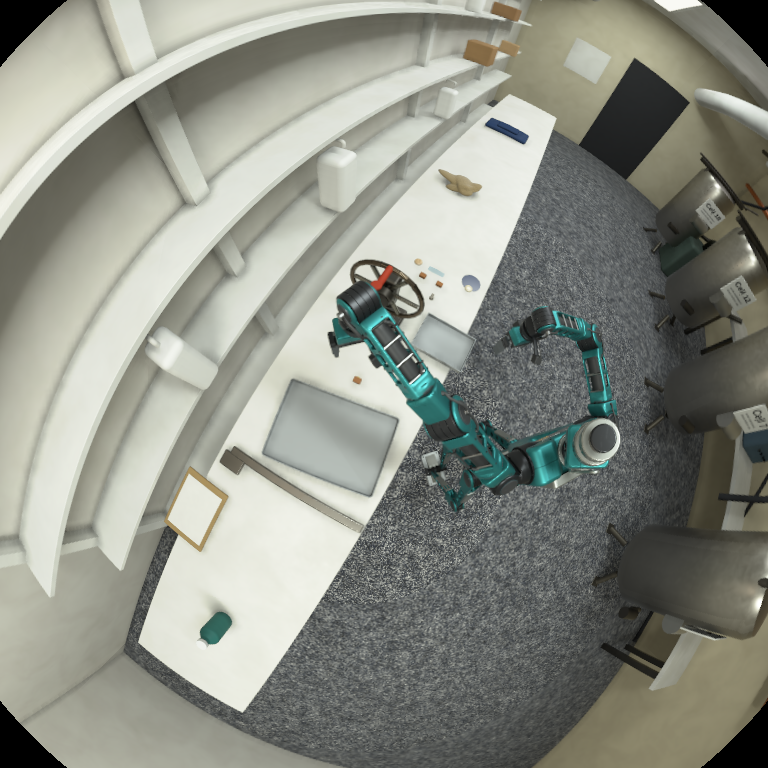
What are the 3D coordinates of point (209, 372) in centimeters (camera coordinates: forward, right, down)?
(86.1, -56.6, -3.7)

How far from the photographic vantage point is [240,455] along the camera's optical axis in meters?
0.975

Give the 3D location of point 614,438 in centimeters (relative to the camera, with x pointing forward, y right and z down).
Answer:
(44.3, 43.4, 10.3)

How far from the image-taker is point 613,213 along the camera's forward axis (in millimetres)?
2872

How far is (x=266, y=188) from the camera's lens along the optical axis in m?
0.672

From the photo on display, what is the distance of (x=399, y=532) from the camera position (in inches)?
69.23

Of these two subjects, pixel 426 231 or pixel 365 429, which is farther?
pixel 426 231

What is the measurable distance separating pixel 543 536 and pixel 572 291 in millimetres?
2166

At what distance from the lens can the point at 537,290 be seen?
90.84 inches

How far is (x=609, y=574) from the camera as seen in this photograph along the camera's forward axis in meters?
1.636

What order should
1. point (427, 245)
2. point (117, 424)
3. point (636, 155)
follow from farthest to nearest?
point (636, 155)
point (427, 245)
point (117, 424)

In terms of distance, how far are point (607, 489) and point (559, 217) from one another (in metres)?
2.863

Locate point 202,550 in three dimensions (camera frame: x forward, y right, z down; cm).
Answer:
(88.3, -69.8, 64.0)

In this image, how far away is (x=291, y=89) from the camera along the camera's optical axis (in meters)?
0.643

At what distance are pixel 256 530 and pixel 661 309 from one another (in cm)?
448.8

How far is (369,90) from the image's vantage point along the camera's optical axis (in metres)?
0.875

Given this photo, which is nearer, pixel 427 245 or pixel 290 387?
pixel 290 387

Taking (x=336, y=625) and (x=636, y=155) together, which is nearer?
(x=336, y=625)

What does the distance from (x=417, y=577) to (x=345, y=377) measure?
147.4cm

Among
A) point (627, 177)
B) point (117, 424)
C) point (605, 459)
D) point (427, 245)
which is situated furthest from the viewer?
point (627, 177)

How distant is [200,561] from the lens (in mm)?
869

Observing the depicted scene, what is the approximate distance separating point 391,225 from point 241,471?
1.248m

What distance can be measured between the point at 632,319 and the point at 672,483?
1.835 meters
